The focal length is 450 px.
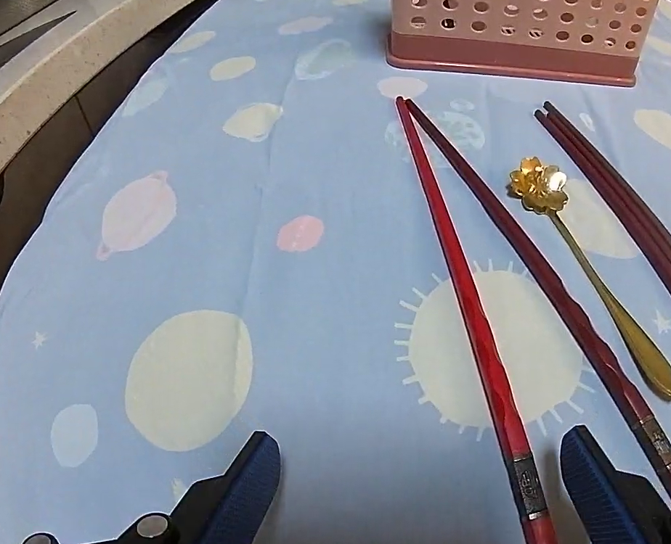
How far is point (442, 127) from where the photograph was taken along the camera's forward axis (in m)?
0.22

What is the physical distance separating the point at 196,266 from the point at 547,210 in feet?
0.50

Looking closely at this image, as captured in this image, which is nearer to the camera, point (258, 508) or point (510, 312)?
point (258, 508)

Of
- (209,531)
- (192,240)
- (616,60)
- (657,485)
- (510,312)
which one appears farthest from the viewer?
(616,60)

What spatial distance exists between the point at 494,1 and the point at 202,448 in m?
0.28

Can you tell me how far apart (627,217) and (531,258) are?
0.195 ft

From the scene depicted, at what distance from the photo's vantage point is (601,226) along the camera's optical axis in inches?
6.69

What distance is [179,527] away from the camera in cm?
7.7

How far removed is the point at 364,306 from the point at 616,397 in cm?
9.4

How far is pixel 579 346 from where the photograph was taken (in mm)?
137

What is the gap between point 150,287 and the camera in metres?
0.18

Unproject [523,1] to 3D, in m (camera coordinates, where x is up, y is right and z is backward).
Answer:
(0.171, 0.106, -0.221)

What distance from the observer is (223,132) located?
238 mm

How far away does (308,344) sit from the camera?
15.1cm

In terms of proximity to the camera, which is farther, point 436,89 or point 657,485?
point 436,89

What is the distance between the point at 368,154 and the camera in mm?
211

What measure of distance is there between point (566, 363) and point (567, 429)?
0.02m

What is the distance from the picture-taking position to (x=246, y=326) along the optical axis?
15.9 centimetres

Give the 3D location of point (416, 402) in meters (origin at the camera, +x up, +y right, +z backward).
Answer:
(-0.041, 0.025, -0.133)

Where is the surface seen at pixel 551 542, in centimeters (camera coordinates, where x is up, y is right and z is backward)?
(-7.5, 5.7, -9.6)

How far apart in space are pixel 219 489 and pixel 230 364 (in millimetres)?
63

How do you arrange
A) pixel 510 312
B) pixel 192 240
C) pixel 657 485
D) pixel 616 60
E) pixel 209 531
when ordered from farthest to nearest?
pixel 616 60
pixel 192 240
pixel 510 312
pixel 657 485
pixel 209 531

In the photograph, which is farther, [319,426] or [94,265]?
[94,265]
